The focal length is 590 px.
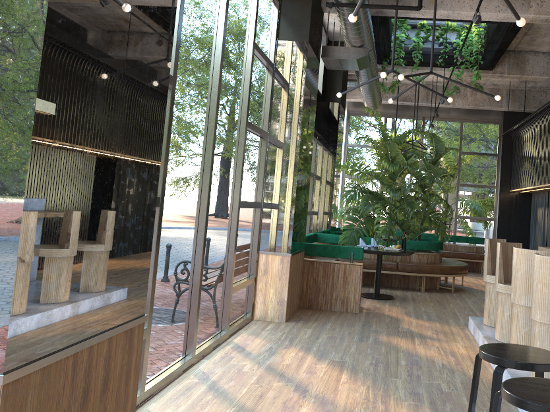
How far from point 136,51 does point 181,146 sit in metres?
1.85

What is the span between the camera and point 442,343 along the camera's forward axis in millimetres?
6149

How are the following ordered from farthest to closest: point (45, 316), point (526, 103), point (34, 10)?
point (526, 103) > point (45, 316) > point (34, 10)

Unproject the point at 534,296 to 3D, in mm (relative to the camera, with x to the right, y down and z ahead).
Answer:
(1931, 686, 4229)

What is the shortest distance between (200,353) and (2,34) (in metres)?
3.65

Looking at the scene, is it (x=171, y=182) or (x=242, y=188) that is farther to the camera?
(x=242, y=188)

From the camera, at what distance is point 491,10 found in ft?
23.2

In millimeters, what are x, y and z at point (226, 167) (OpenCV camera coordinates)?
(-448, -363, 5583)

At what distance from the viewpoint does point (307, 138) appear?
734cm

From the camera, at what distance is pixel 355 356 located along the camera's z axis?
5461 mm

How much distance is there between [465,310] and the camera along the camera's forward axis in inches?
327

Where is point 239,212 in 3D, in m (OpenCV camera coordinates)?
(-0.36, 0.06, 6.18)

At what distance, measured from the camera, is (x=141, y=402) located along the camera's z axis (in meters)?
4.04

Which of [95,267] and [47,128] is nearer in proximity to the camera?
[47,128]

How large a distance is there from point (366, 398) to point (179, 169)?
2.15 meters

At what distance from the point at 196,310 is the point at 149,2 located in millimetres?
2882

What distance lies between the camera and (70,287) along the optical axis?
7.53ft

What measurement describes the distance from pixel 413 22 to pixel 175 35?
7.67m

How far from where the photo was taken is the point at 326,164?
10.8 metres

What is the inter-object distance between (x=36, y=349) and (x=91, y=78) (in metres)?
0.97

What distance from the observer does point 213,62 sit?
493cm

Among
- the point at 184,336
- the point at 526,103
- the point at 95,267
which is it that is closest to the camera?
the point at 95,267

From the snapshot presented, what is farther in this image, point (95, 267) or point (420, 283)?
point (420, 283)
